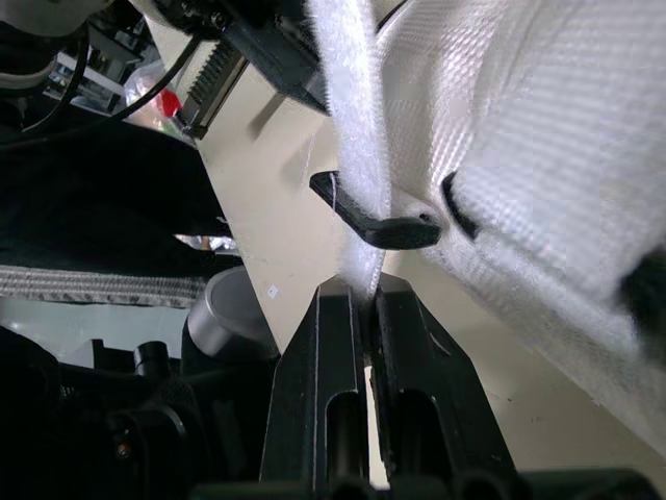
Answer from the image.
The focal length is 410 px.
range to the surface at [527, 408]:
3.6 in
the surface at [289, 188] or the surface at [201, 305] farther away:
the surface at [201, 305]
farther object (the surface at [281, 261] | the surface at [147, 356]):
the surface at [147, 356]
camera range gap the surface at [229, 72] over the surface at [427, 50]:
2.9 in
